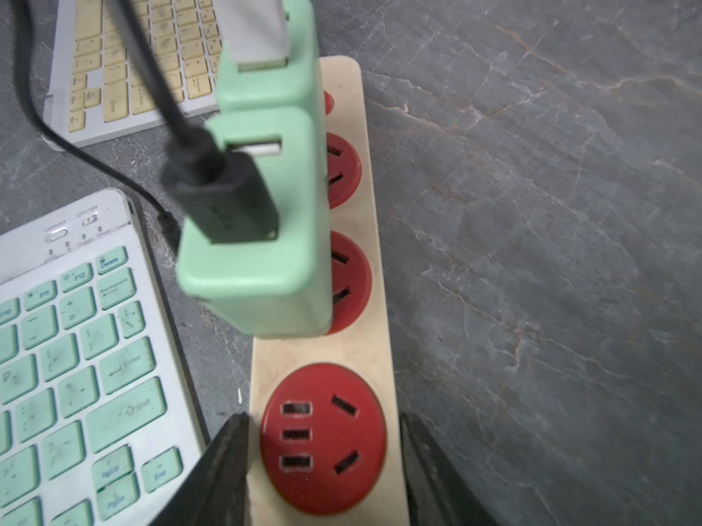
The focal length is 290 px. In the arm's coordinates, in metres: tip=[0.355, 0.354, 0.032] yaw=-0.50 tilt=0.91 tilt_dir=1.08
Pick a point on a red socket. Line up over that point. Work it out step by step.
Red socket: at (324, 437)
Where the gripper would land: (325, 429)
Offset right in the picture ~ 0.000 m
Offset up in the picture ~ -0.001 m
Picture right, in the arm's axes = (cos(yaw), sin(yaw)) = (cos(-0.50), sin(-0.50)) = (0.878, -0.479)
Picture up, in the arm's axes = (-sin(yaw), cos(yaw)) = (0.479, 0.878)
Move = offset right * picture right + offset up * picture up = 0.000 * (0.878, -0.479) + (-0.001) * (0.479, 0.878) = (0.000, -0.001) m
Target = tip + move = (0.355, 0.354) + (0.000, -0.001) = (0.355, 0.353) m
Distance to move = sqrt(0.000**2 + (-0.001)**2) = 0.001 m
Lined up before moving (within 0.02 m)? 0.001 < 0.02, so yes
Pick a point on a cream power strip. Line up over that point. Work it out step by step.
Cream power strip: at (363, 356)
Where the gripper would land: (325, 429)
Offset right in the picture ~ 0.012 m
Offset up in the picture ~ 0.020 m
Picture right, in the arm's axes = (cos(yaw), sin(yaw)) = (cos(-0.50), sin(-0.50)) = (0.878, -0.479)
Picture up, in the arm's axes = (-sin(yaw), cos(yaw)) = (0.479, 0.878)
Move = offset right * picture right + offset up * picture up = 0.012 * (0.878, -0.479) + 0.020 * (0.479, 0.878) = (0.020, 0.012) m
Target = tip + move = (0.355, 0.354) + (0.020, 0.012) = (0.375, 0.366) m
Distance to move = sqrt(0.020**2 + 0.012**2) = 0.023 m
Lined up before moving (within 0.02 m)? 0.023 >= 0.02, so no
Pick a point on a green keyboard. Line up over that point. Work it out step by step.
Green keyboard: at (25, 365)
Where the gripper would land: (325, 429)
Offset right in the picture ~ -0.127 m
Offset up in the picture ~ 0.021 m
Picture right, in the arm's axes = (cos(yaw), sin(yaw)) = (cos(-0.50), sin(-0.50)) = (0.878, -0.479)
Picture up, in the arm's axes = (-sin(yaw), cos(yaw)) = (0.479, 0.878)
Move = offset right * picture right + offset up * picture up = -0.127 * (0.878, -0.479) + 0.021 * (0.479, 0.878) = (-0.101, 0.079) m
Target = tip + move = (0.355, 0.354) + (-0.101, 0.079) = (0.254, 0.433) m
Distance to move = sqrt((-0.101)**2 + 0.079**2) = 0.128 m
Lined up before moving (within 0.02 m)? 0.128 >= 0.02, so no
